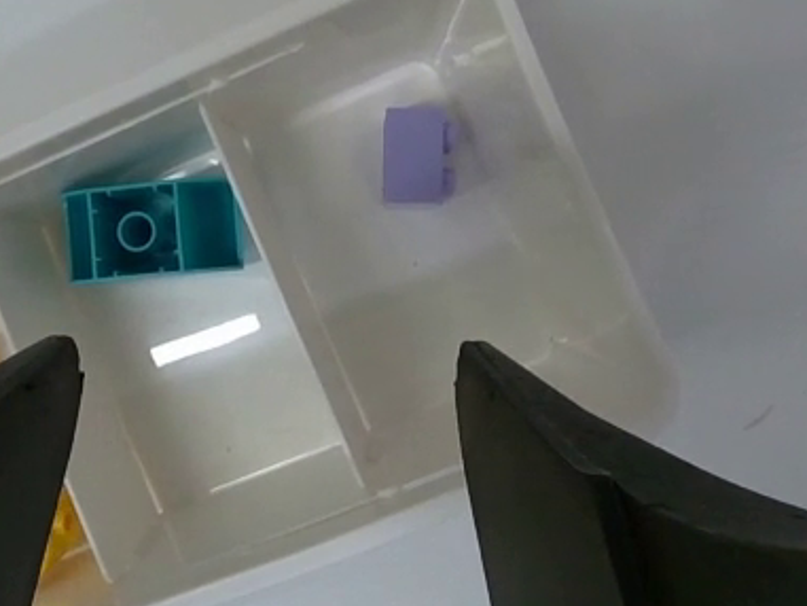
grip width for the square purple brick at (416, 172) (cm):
2.2
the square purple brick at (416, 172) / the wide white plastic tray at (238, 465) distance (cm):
13.1
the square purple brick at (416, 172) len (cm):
3.2
